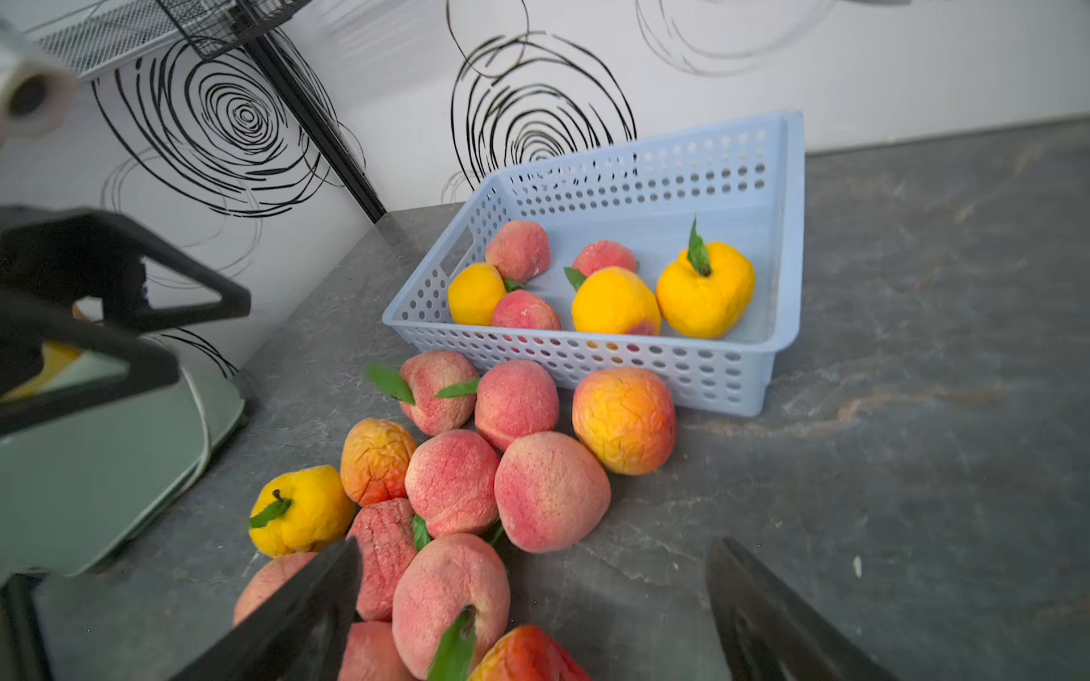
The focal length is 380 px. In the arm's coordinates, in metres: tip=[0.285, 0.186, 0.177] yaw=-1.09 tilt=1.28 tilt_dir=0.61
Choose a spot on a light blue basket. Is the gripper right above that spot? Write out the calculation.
Light blue basket: at (589, 353)
Going straight down, the gripper lands at: (663, 660)
Offset right in the image ≈ -0.005 m
Offset up in the image ≈ 0.157 m
Image right, in the arm's axes = (cos(yaw), sin(yaw)) = (cos(-1.09), sin(-1.09)) = (0.462, -0.887)
Image up, in the arm's axes = (-sin(yaw), cos(yaw)) = (0.887, 0.462)
Move = offset right · image right + offset up · image up = -0.005 · (0.462, -0.887) + 0.157 · (0.887, 0.462) = (0.137, 0.077) m
Target = tip + move = (0.285, 0.186) + (0.137, 0.077) = (0.422, 0.263) m
Distance to move = √(0.137² + 0.077²) = 0.157 m
Lined up (within 0.02 m)? 0.157 ≥ 0.02, so no
